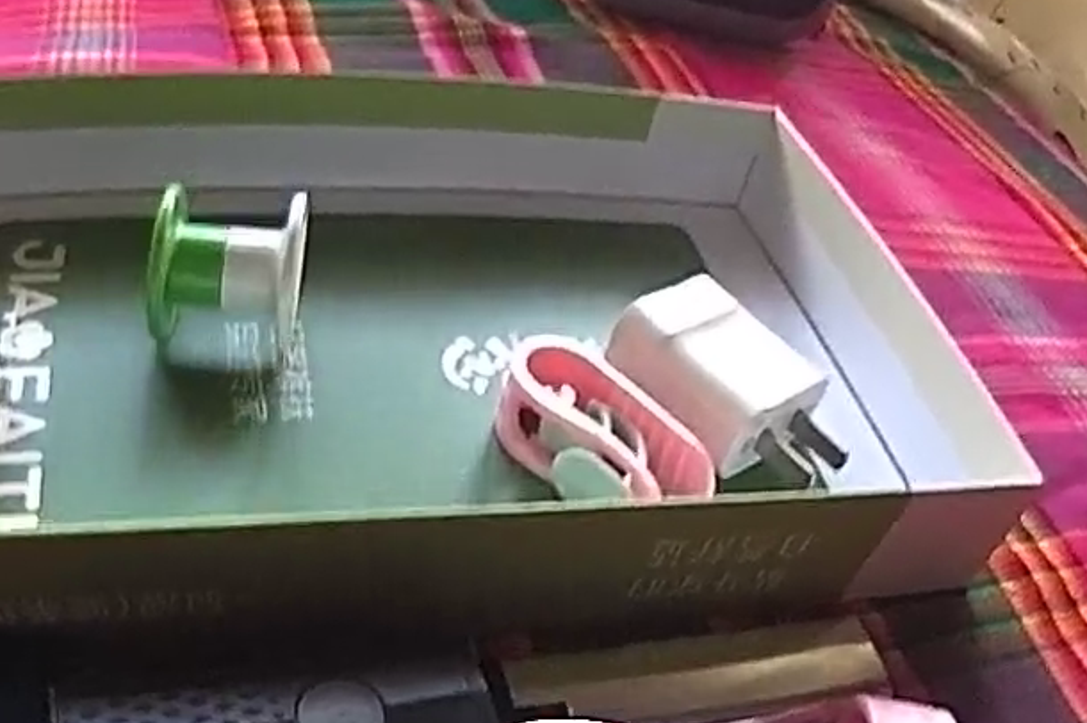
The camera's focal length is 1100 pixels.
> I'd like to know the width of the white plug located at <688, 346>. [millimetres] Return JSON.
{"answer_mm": 43}
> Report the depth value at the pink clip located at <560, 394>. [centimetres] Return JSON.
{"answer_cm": 22.0}
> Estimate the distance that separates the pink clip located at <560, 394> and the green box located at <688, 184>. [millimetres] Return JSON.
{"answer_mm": 120}
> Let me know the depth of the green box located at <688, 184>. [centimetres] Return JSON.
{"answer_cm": 31.0}
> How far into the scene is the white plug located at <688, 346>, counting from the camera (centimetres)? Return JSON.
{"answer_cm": 23.4}
